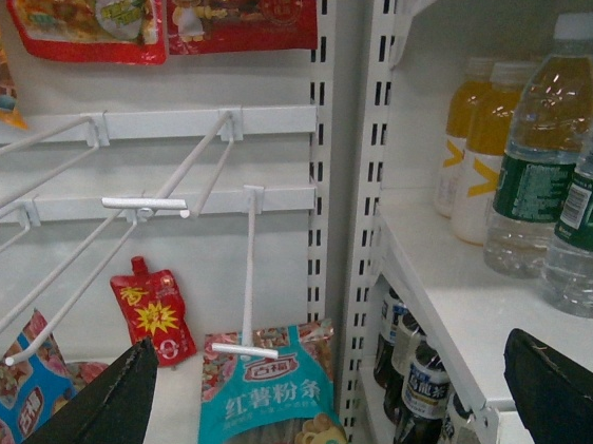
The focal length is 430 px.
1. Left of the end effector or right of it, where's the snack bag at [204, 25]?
Left
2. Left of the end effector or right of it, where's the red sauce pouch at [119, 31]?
Left
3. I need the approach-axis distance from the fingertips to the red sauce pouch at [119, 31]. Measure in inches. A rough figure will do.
About 16 in
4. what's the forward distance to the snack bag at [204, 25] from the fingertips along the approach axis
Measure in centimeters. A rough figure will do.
About 40 cm
